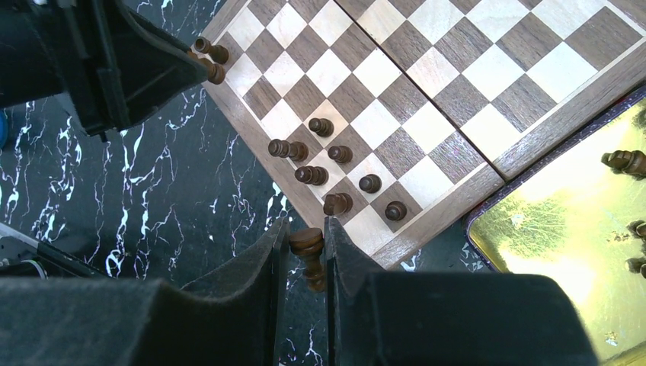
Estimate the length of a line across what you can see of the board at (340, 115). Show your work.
Physical span ≈ 14.0 cm
Opposite edges: (274, 178), (394, 65)
Span in pixels = √((394 - 274)² + (178 - 65)²) = 165 px
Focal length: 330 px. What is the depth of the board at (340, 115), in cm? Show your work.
Depth = focal length × physical span / span in pixels = 330 × 14.0 / 165 = 28.0 cm
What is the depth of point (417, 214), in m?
0.258
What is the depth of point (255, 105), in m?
0.306
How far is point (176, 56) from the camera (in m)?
0.220
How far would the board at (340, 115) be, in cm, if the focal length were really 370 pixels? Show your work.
Depth = focal length × physical span / span in pixels = 370 × 14.0 / 165 = 31.4 cm
